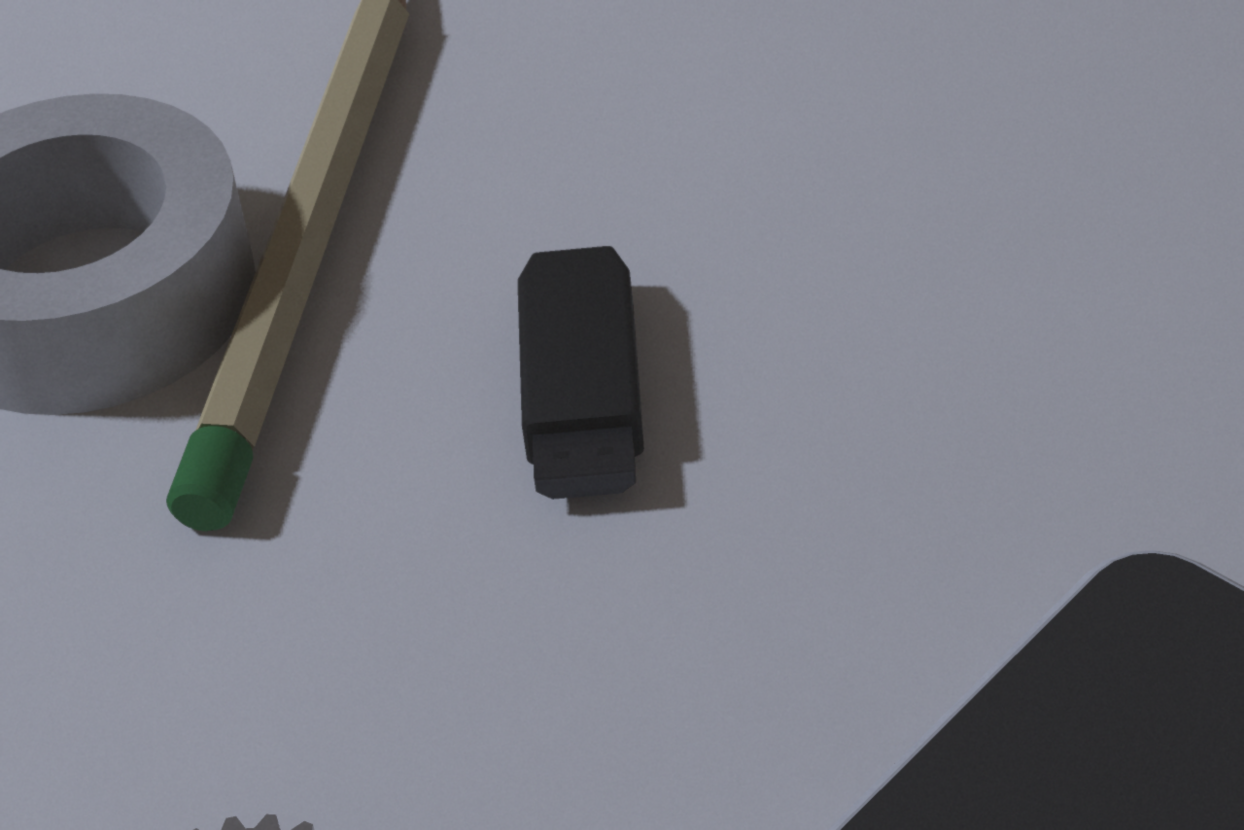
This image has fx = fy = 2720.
<question>What's the range from the camera to the spot at pixel x=869, y=752? Tell me briefly.</question>
<answer>Maybe 34.5 centimeters.</answer>
<question>the depth at the spot at pixel x=1129, y=560? Tell me briefly.</question>
<answer>About 35.4 centimeters from the camera.</answer>
<question>Which has the lower depth value, the spot at pixel x=1189, y=814 or the plug at pixel x=579, y=372? Answer in a sentence.</question>
<answer>The spot at pixel x=1189, y=814 is nearer.</answer>
<question>Quick one: depth of the spot at pixel x=4, y=359? Tell me briefly.</question>
<answer>39.5 centimeters.</answer>
<question>How long would a straight line from the spot at pixel x=869, y=752 to the plug at pixel x=579, y=372 be? Tell me briefly.</question>
<answer>About 7.4 centimeters, straight-line.</answer>
